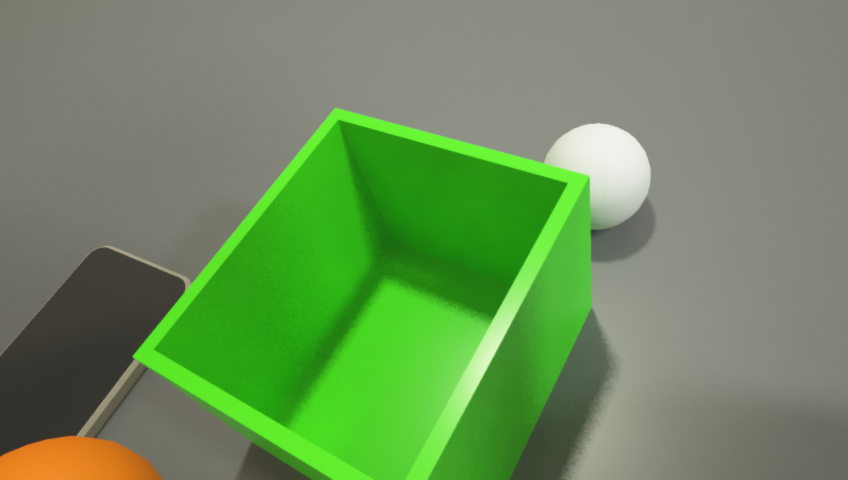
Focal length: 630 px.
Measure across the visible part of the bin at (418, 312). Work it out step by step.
True size ≈ 12.2 cm
Opposite edges: (239, 227), (557, 378)
Size in the image = sqrt((557 - 239)^2 + (378 - 227)^2) = 352 px
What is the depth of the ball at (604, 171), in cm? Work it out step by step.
True size ≈ 4.0 cm
Opposite edges: (574, 129), (634, 212)
Size in the image = sqrt((634 - 574)^2 + (212 - 129)^2) = 102 px
Distance from the camera = focal length * true size / size in the image = 630 * 4.0 / 102 = 24.7 cm
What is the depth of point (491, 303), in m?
0.254
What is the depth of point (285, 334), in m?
0.235
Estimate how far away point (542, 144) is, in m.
0.301
